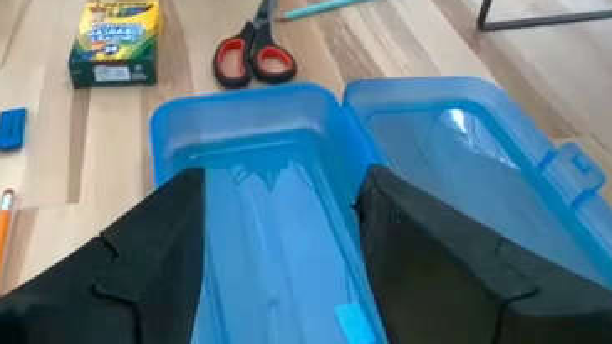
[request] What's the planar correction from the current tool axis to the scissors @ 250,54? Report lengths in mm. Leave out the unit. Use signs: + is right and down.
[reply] 4, 84
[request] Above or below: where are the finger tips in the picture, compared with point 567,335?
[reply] above
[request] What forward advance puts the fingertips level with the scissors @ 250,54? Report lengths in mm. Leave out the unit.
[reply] 386
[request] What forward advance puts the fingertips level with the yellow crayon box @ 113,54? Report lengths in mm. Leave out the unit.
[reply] 353
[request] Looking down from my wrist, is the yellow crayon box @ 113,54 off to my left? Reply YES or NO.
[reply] YES
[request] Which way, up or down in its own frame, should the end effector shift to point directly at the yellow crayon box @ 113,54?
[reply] down
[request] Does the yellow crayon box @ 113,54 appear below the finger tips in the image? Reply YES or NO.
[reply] NO
